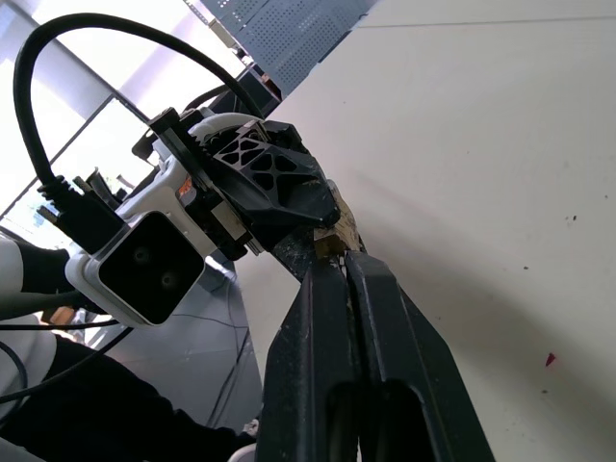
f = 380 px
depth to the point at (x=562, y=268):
19 cm
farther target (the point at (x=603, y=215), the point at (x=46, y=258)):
the point at (x=46, y=258)
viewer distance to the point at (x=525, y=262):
20 cm
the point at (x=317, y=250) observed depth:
11 cm
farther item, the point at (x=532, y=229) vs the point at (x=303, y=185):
the point at (x=532, y=229)
